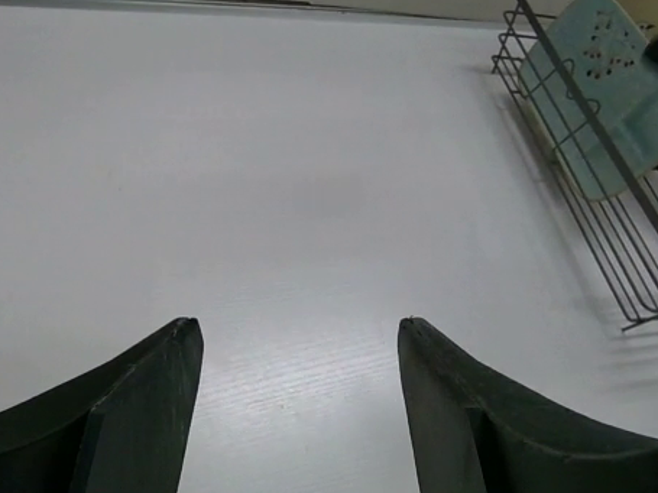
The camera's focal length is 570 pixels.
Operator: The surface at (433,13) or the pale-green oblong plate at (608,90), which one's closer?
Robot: The pale-green oblong plate at (608,90).
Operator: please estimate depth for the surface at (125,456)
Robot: 9.0 centimetres.
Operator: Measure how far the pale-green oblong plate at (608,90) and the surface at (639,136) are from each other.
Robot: 5.9 centimetres.
